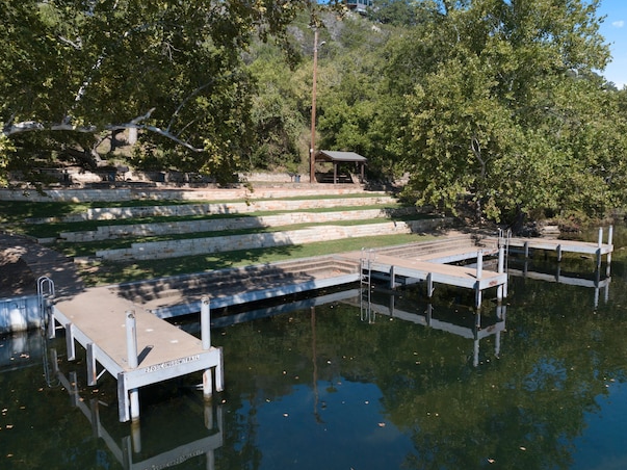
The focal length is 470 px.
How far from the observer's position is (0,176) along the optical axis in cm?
1024

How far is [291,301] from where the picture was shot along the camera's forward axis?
56.7ft

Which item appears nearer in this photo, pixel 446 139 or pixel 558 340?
pixel 558 340

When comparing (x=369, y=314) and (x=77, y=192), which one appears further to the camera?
(x=77, y=192)

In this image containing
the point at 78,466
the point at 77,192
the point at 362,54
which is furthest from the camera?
the point at 362,54

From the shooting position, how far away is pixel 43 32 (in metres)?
11.9

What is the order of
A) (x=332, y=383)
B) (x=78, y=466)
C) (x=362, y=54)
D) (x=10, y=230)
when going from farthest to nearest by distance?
1. (x=362, y=54)
2. (x=10, y=230)
3. (x=332, y=383)
4. (x=78, y=466)

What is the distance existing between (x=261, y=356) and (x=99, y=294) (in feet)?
17.0

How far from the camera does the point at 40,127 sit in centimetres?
1200

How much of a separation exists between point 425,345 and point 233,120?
29.9ft

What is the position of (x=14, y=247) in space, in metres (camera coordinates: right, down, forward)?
(-11.02, 0.48, 17.23)

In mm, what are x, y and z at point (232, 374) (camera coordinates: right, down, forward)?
(-1918, 3310, 11024)

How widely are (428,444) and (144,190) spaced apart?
2298cm

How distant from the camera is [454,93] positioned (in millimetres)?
25238

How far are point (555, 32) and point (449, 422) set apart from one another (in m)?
27.7

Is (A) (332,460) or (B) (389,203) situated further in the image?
(B) (389,203)

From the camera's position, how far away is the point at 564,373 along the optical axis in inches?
452

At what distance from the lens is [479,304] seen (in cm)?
1713

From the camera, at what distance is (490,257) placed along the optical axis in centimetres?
2673

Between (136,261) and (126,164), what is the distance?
1994 centimetres

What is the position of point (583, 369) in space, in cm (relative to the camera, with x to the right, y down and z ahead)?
(684, 341, 1175)

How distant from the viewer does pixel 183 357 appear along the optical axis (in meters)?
8.94

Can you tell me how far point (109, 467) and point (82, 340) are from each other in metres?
3.63
